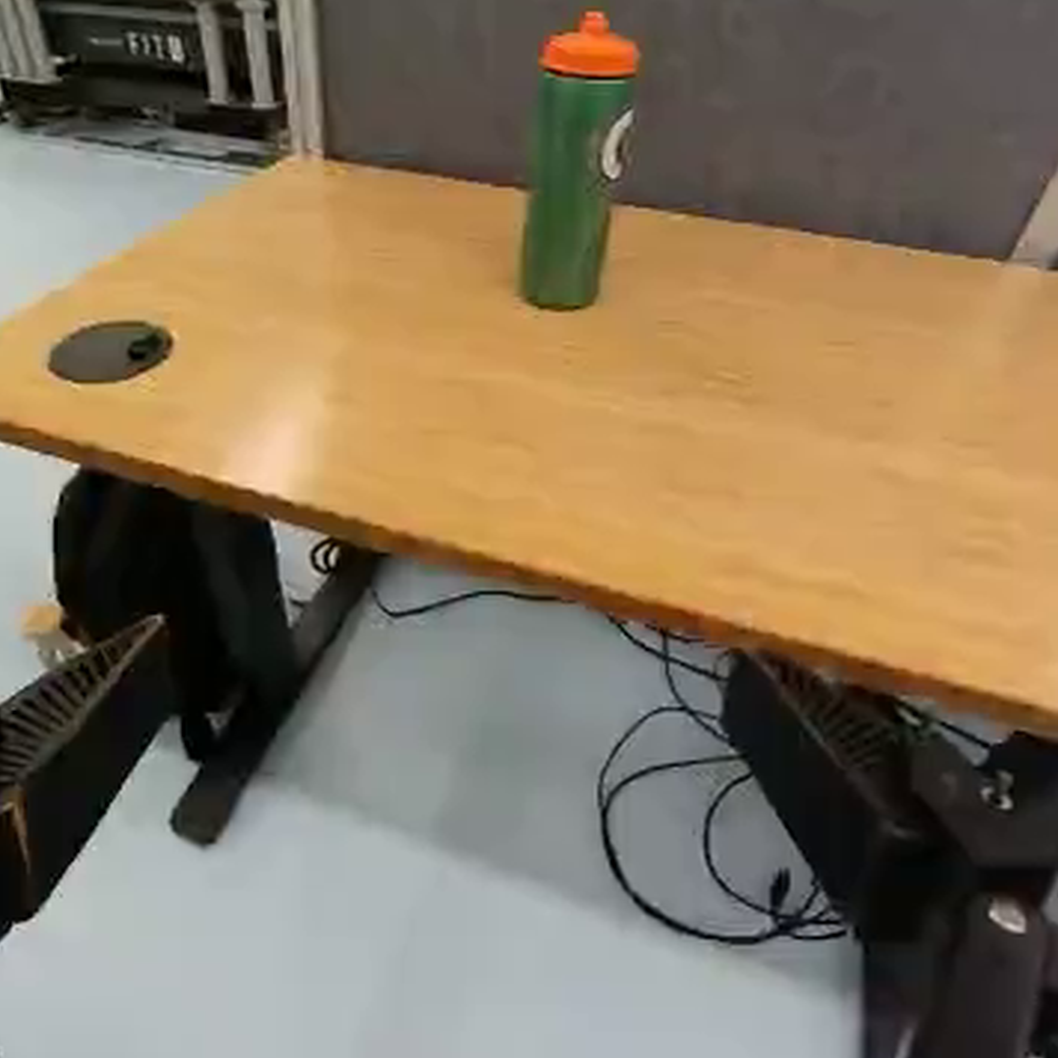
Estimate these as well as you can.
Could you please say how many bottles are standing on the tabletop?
There is one bottle on the tabletop.

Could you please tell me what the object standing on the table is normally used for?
It is normally used for carrying and drinking water or other beverages.

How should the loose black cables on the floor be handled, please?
Coil them gently without yanking.

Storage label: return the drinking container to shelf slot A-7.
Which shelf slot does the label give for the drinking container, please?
Slot A-7

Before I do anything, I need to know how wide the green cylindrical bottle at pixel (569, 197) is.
69 millimeters

